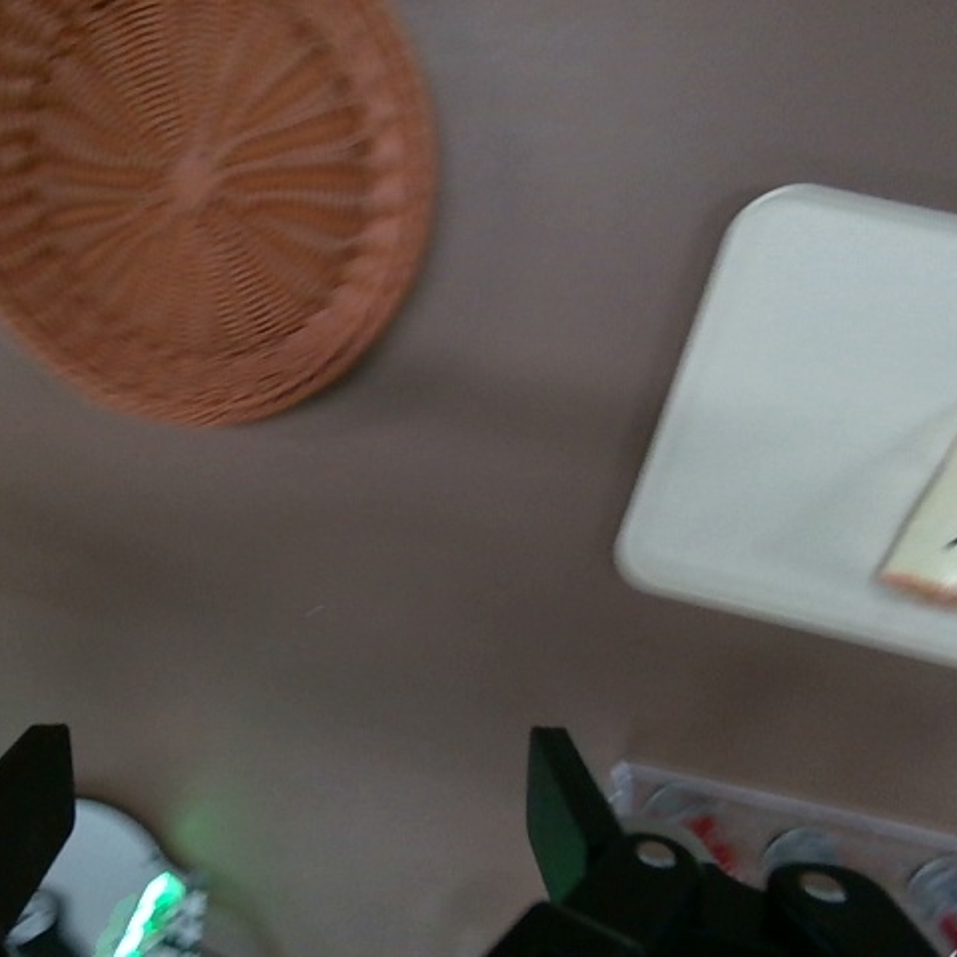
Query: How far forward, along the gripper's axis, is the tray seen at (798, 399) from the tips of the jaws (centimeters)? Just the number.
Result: 32.9
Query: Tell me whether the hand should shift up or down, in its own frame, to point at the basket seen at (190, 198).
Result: up
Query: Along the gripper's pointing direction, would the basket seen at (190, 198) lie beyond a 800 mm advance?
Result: No
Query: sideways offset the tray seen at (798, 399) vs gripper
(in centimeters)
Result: right 28.5
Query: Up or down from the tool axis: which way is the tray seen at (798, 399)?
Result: up
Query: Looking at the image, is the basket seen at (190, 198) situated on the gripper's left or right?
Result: left
